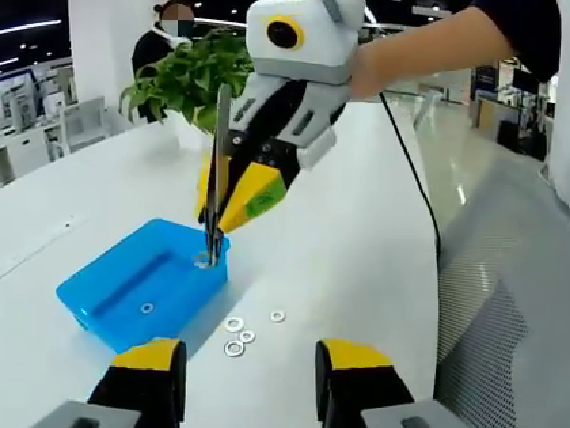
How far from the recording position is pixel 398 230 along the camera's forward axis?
1.361 ft

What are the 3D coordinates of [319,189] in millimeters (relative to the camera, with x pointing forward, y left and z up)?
(540, -66, 46)

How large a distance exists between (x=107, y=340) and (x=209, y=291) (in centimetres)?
12.7

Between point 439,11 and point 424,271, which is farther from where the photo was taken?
point 439,11

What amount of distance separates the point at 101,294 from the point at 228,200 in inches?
8.57

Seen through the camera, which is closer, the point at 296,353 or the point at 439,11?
the point at 296,353

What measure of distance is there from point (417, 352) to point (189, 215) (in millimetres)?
385

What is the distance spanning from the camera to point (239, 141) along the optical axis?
0.188 meters

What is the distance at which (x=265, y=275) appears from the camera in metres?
0.332

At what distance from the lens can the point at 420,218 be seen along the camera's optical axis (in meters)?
0.446

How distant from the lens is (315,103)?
0.188 m

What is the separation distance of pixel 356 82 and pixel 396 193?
348 mm

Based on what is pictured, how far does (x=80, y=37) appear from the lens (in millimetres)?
2346

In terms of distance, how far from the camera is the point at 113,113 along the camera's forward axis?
2.609 m

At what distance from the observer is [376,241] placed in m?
0.392

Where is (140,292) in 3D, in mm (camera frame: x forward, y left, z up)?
(291, 164, -92)

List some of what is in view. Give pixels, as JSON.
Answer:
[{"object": "lone washer", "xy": [145, 309]}]

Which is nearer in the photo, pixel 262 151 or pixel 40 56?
pixel 262 151
